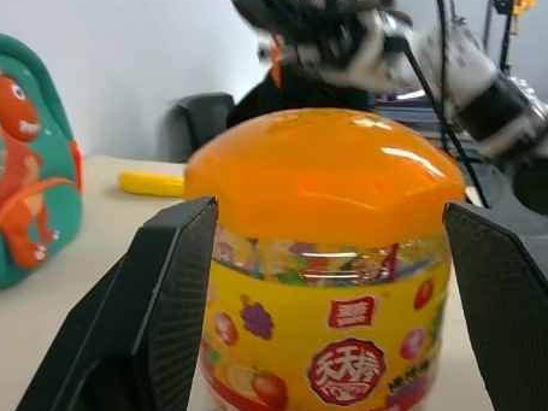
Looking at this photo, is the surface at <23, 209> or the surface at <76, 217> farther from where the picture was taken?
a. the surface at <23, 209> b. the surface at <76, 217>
b
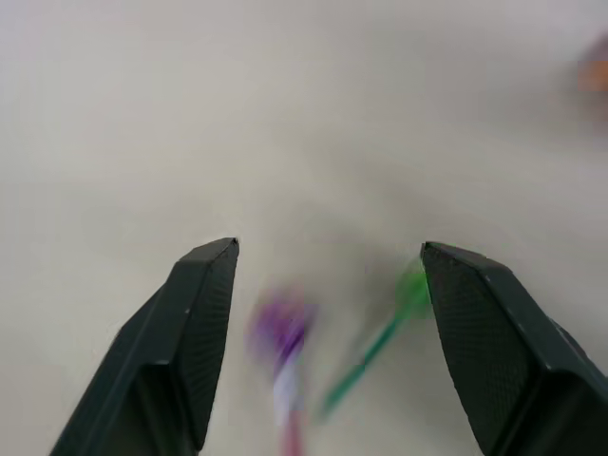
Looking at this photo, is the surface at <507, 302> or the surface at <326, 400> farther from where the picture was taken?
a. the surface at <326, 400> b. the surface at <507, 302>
a
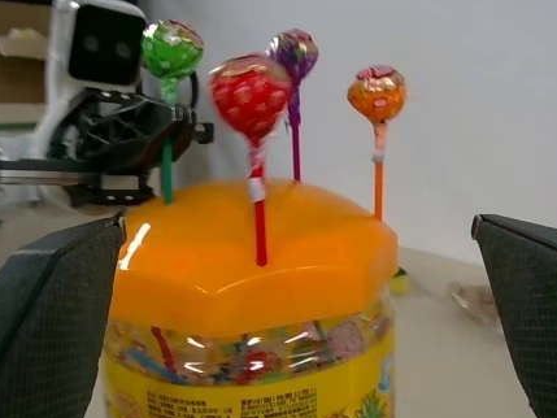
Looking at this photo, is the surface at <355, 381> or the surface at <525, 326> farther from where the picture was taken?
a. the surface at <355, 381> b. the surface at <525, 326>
a
